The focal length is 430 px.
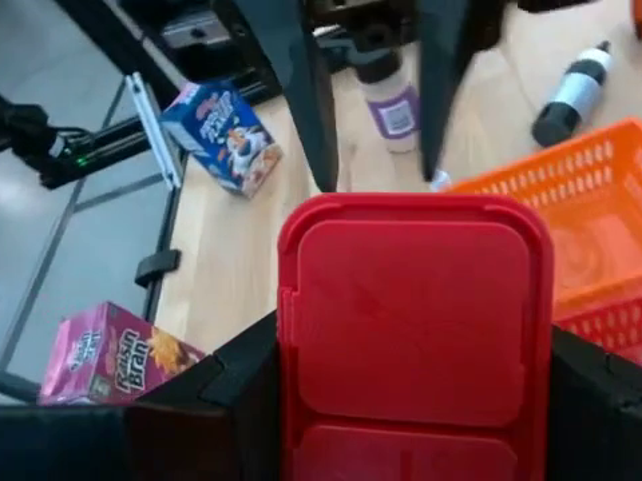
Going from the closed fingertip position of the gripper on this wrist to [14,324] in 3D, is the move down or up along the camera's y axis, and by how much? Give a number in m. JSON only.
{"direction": "down", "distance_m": 0.345}

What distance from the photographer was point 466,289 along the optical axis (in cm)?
7.0

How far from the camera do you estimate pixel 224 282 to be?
0.45 metres

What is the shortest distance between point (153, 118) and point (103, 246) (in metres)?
1.61

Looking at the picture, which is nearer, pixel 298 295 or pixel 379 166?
pixel 298 295

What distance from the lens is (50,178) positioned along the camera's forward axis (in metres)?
0.72

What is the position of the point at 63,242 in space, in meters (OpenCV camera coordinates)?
(-1.233, 0.010, 2.159)

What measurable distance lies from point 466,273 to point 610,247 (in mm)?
297

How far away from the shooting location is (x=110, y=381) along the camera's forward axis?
296 mm

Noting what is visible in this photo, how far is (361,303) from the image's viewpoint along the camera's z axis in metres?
0.07

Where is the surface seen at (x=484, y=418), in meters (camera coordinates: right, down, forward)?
(0.027, 0.030, 0.070)

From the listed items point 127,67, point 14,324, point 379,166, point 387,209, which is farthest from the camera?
point 14,324

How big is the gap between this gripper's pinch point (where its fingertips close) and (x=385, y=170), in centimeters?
34.7

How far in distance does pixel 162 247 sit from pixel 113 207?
180.8 cm

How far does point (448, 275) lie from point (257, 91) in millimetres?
577

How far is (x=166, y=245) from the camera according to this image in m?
0.53

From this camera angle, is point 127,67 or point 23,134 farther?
point 23,134

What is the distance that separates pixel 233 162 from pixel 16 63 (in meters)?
4.55

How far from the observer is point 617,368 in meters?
0.07

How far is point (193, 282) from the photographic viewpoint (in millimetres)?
473

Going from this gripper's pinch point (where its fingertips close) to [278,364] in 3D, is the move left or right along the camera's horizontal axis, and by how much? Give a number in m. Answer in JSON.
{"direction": "left", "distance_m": 0.026}

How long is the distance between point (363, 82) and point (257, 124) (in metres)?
0.15

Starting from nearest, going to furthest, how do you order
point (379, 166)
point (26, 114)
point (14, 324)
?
point (379, 166), point (26, 114), point (14, 324)

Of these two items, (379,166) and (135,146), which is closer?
(379,166)

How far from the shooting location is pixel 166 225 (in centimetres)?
55.0

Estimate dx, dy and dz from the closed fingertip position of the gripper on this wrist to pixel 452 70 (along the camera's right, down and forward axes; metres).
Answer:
(0.025, -0.075, 0.032)

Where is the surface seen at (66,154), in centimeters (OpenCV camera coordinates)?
(-40.1, -13.6, 71.0)
